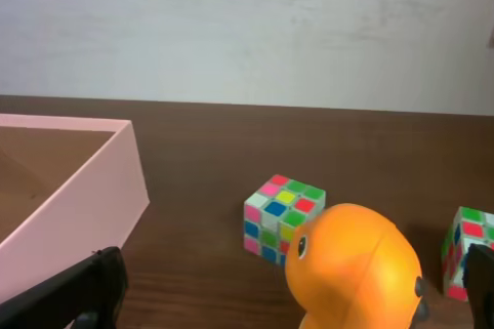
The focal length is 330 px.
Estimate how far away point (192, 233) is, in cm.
33.5
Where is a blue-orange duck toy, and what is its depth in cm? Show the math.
Location: (354, 266)
Opposite edges: (286, 266), (419, 266)
Size in the image = 419 − 286 = 133 px
Physical size ≈ 6.2 cm
Depth = focal length × physical size ÷ size in the image = 330 × 6.2 ÷ 133 = 15.4 cm
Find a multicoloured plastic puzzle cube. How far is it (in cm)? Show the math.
Location: (285, 204)
Opposite edges: (251, 251), (299, 183)
Size in the image = √((299 − 251)² + (251 − 183)²) = 83 px
Physical size ≈ 7.9 cm
Depth = focal length × physical size ÷ size in the image = 330 × 7.9 ÷ 83 = 31.4 cm
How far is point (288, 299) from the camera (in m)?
0.28
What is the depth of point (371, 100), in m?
0.63
